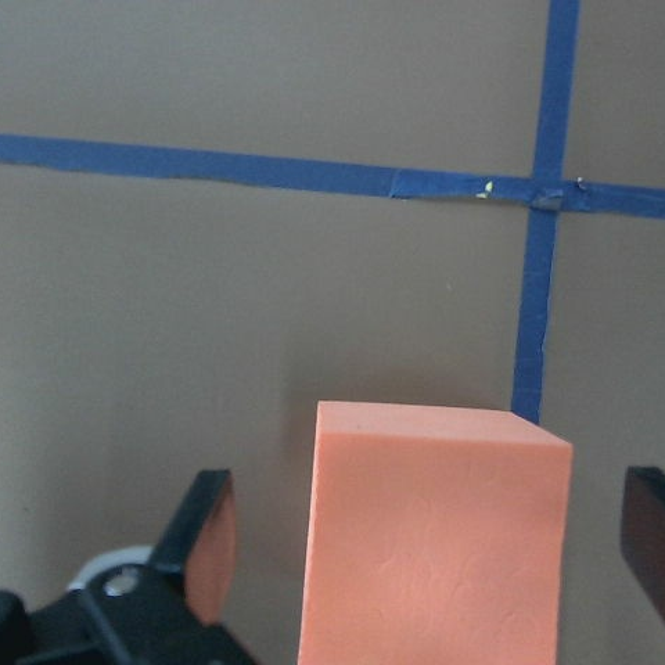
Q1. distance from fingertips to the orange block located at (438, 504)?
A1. 0.3in

